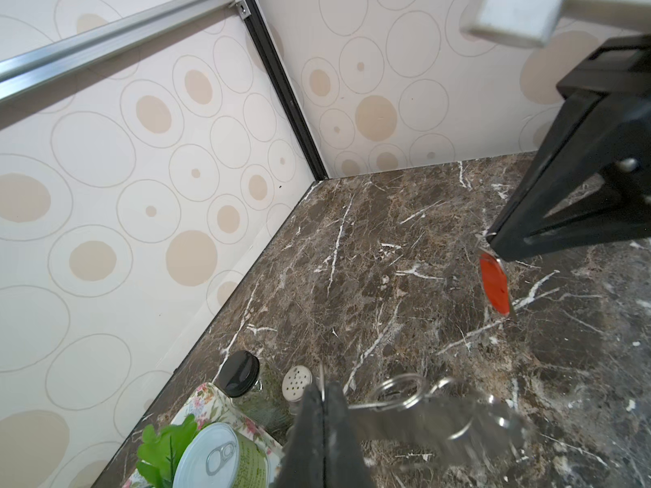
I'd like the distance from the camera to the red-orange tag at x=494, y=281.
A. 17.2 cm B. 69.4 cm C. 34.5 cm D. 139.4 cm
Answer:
A. 17.2 cm
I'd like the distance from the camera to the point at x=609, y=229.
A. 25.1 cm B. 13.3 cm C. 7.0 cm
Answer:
B. 13.3 cm
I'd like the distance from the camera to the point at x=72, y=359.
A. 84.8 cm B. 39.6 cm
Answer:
B. 39.6 cm
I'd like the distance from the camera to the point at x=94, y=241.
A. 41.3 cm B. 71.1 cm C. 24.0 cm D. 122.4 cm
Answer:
A. 41.3 cm
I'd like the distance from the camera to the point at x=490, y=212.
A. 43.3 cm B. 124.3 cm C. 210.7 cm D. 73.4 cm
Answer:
A. 43.3 cm
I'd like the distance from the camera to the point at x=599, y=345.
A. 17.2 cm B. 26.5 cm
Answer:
B. 26.5 cm
